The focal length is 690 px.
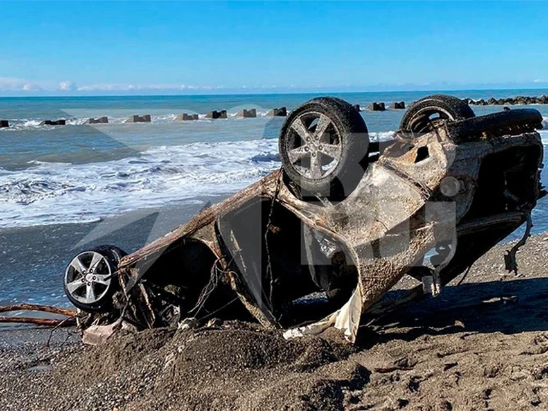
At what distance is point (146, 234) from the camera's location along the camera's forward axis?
10.5m

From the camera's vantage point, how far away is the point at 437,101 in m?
5.26

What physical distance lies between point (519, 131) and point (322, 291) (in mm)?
2297

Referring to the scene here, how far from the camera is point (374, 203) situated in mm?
4603

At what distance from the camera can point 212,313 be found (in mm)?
5734

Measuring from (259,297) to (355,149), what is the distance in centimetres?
161

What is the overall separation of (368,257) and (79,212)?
9025 mm

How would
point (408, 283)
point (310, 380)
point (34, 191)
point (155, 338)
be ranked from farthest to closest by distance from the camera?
point (34, 191) → point (408, 283) → point (155, 338) → point (310, 380)

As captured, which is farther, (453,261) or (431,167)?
(453,261)

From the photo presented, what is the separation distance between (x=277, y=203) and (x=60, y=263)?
4553mm

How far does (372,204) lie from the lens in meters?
4.61

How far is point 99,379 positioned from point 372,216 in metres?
2.30

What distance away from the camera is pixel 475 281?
297 inches

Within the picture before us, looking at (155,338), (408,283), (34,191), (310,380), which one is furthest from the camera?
(34,191)

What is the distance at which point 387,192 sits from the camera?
4.55 metres

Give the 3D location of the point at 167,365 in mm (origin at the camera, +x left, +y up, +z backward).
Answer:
(739, -1107, -4749)

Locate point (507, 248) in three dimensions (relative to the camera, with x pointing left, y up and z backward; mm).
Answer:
(-3091, -575, -9167)

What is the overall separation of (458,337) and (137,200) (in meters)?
9.99

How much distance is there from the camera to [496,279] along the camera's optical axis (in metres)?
7.51

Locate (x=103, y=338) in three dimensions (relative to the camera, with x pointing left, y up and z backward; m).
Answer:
(1.47, -1.14, -5.88)

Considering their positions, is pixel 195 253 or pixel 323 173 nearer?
pixel 323 173

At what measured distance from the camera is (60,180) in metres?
16.5

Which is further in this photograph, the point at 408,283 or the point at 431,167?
the point at 408,283
